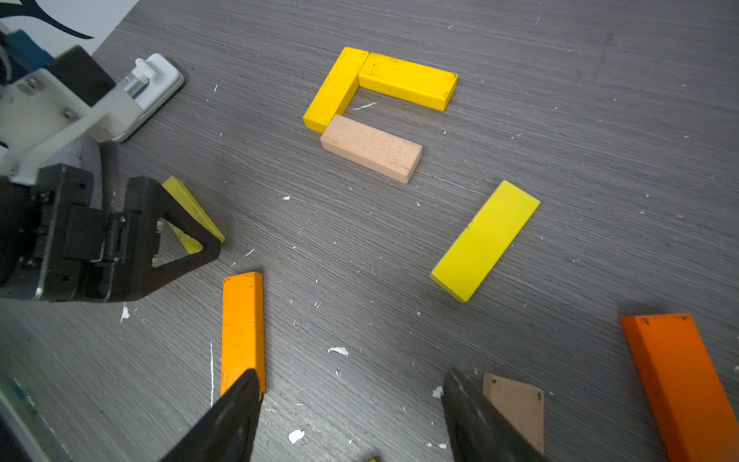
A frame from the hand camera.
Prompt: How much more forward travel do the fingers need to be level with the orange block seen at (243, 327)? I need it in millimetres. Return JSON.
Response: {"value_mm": 86}

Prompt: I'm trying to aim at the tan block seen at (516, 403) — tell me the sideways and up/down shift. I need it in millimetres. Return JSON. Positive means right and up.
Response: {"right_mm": 94, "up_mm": -65}

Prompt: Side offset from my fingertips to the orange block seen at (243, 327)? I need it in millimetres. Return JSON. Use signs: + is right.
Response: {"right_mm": -90}

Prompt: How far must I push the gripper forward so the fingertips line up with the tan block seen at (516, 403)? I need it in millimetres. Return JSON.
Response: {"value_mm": 33}

